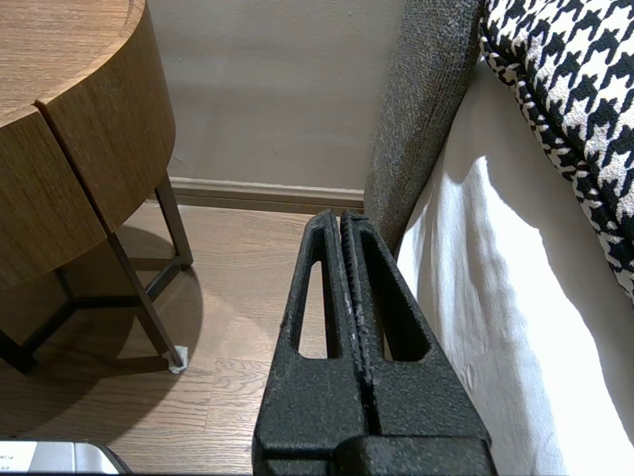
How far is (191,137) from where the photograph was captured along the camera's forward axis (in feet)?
3.75

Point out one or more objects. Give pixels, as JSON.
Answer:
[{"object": "white sheet", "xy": [495, 297]}]

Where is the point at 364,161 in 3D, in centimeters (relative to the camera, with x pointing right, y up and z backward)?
(13.3, 21.9, -123.9)

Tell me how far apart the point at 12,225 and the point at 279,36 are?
69.2 centimetres

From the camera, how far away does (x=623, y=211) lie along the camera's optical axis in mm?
235

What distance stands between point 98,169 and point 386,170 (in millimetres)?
582

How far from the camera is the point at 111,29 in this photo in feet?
1.45

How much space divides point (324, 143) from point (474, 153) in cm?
70.9

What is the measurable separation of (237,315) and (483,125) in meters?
0.63

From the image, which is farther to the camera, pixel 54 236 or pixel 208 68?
pixel 208 68

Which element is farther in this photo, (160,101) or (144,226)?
(144,226)

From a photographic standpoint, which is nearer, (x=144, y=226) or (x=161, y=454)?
(x=161, y=454)

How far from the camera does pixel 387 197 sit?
84.9cm

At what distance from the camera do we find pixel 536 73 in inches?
12.47

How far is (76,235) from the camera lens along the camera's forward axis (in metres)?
0.46

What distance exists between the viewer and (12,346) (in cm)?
75.1

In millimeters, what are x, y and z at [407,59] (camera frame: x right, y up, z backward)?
(146, 290, -702)

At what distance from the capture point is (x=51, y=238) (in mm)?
432
